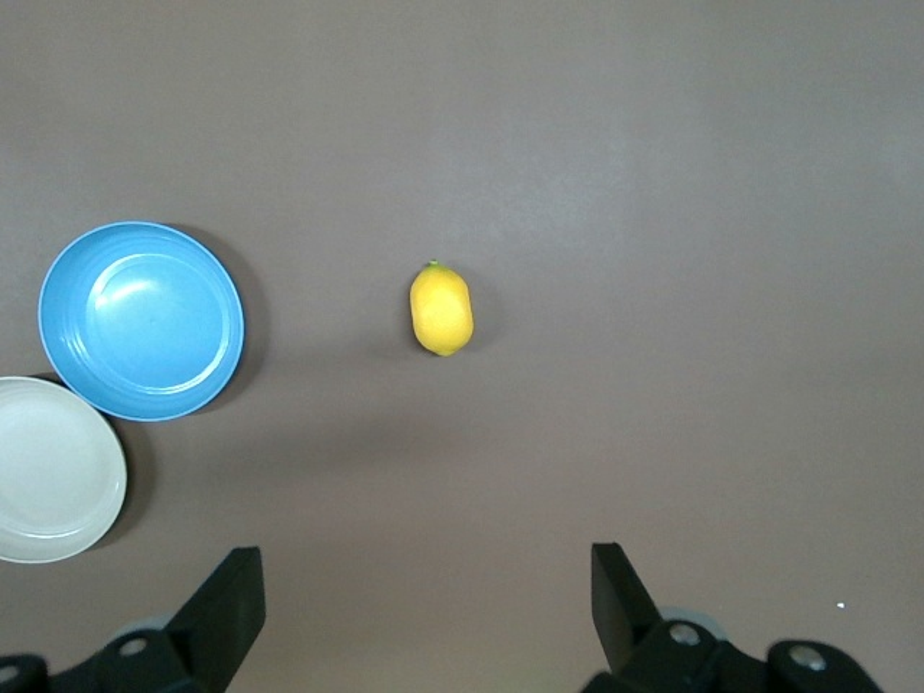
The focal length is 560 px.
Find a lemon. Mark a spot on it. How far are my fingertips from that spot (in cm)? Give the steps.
Where the fingertips would meet: at (428, 552), depth: about 16.4 cm
Lemon: at (441, 309), depth: about 51.5 cm
Forward = object depth - fingertip depth = 51.5 - 16.4 = 35.1 cm
Right of the fingertips: about -1.2 cm
Down from the fingertips: about -9.6 cm
Straight-line distance = sqrt(forward^2 + right^2 + down^2) = sqrt(35.1^2 + (-1.2)^2 + (-9.6)^2) = 36.4 cm
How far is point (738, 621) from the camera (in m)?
0.638
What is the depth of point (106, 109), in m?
0.536
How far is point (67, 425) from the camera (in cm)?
56.6
